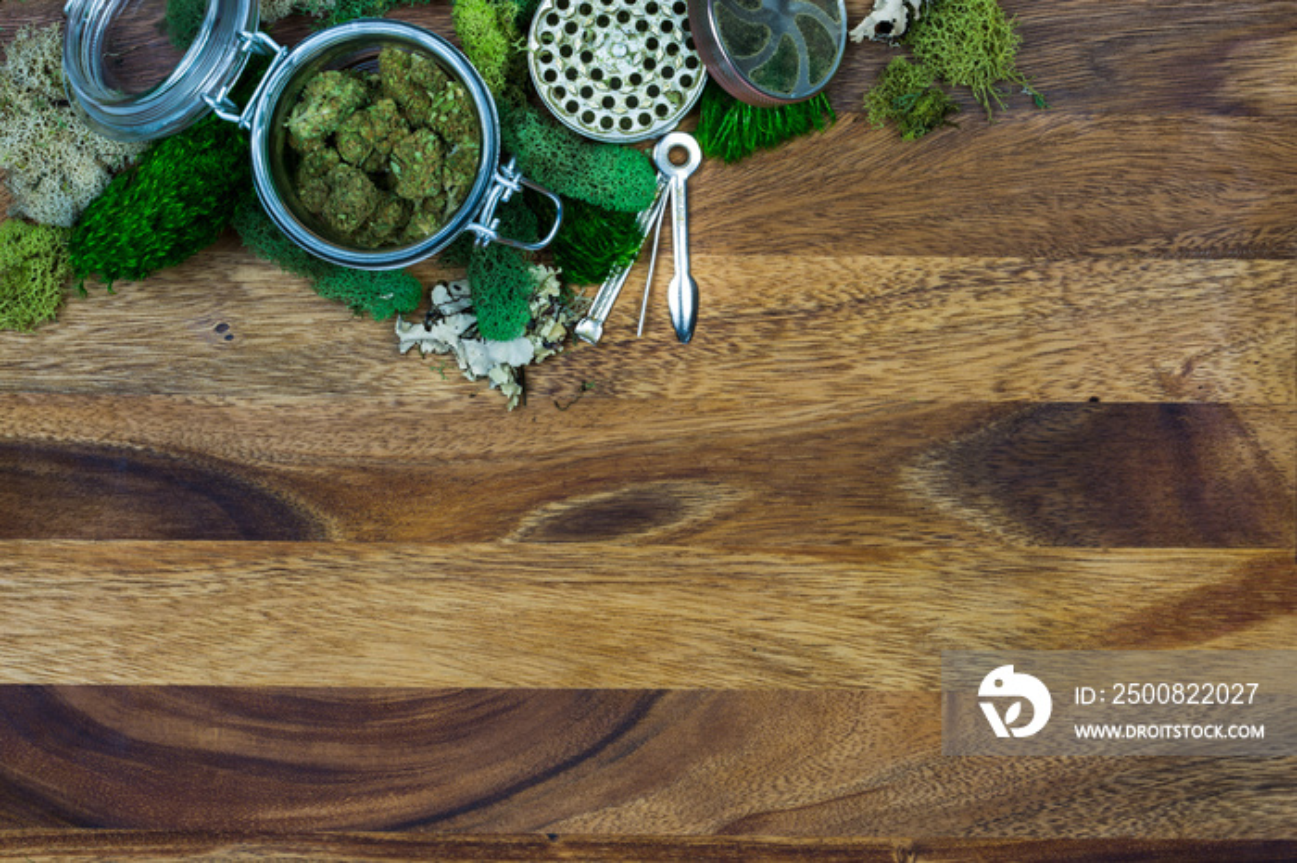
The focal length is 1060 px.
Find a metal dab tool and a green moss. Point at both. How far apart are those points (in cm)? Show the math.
Metal dab tool: at (680, 230), depth ~ 32.9 cm
Green moss: at (325, 273), depth ~ 32.3 cm
Offset across the image ~ 11.0 cm
Depth offset = 32.9 - 32.3 = 0.6 cm
Straight-line distance = sqrt(offset across the image**2 + depth offset**2) = sqrt(11.0**2 + 0.6**2) = 11.0 cm
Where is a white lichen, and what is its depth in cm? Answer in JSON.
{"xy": [484, 352], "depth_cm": 32.6}
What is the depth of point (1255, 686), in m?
0.340
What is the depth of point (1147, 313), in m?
0.338
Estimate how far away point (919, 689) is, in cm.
33.9
